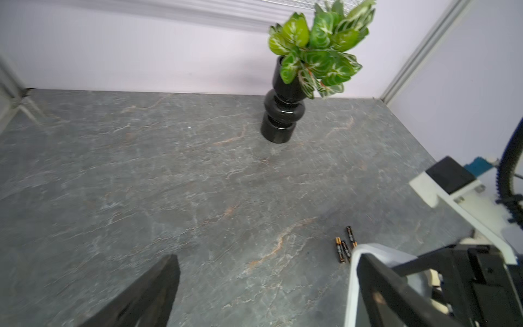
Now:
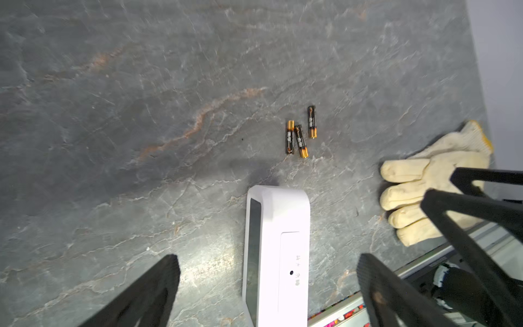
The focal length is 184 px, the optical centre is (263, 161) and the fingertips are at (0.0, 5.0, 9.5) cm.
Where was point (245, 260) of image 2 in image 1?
out of view
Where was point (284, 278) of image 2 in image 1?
out of view
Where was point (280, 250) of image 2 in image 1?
out of view
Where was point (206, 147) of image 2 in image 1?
[286, 260]
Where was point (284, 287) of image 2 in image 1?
out of view
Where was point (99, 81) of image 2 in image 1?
[228, 221]
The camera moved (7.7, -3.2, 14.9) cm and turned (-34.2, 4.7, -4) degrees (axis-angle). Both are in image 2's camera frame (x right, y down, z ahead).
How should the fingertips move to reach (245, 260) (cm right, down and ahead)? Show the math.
Same point in image 1: out of view, so can't triangulate
Estimated depth ≈ 21.7 cm
Right of the camera ≈ -2.1 cm
Down from the camera ≈ 10.9 cm
Offset = (right, down, depth) − fingertips = (-2.1, 10.9, 21.7) − (0.0, 5.0, 9.5) = (-2.1, 5.9, 12.2) cm
Between the fingers? no
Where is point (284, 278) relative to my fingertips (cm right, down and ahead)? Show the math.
Same point in image 1: out of view, so can't triangulate
Estimated depth ≈ 16.4 cm
Right of the camera ≈ 1.9 cm
Down from the camera ≈ 9.8 cm
Offset = (right, down, depth) − fingertips = (1.9, 9.8, 16.4) − (0.0, 5.0, 9.5) = (1.9, 4.8, 6.9) cm
Between the fingers? no
